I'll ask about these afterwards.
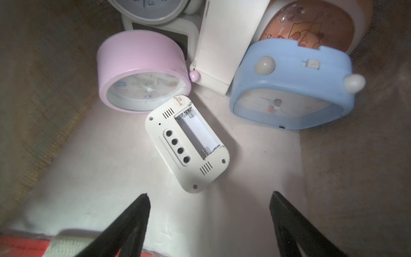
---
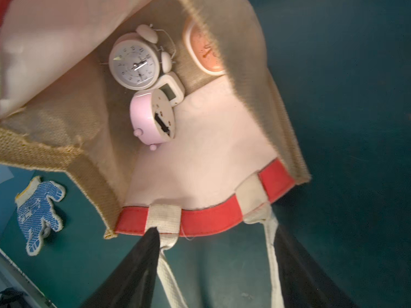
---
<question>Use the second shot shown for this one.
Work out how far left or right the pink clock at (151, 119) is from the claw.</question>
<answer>Estimate: 8.8 cm to the left.</answer>
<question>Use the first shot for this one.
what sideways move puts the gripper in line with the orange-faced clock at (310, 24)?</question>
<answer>8.1 cm to the right, roughly.</answer>
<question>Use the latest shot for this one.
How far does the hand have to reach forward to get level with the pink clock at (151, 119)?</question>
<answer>Looks like 17.9 cm.</answer>
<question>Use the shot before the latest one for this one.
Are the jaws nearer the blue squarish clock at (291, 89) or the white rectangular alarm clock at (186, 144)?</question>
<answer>The white rectangular alarm clock, it's closer.</answer>
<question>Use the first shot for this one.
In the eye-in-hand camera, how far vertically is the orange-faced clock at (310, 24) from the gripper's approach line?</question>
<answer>Go 10.4 cm up.</answer>
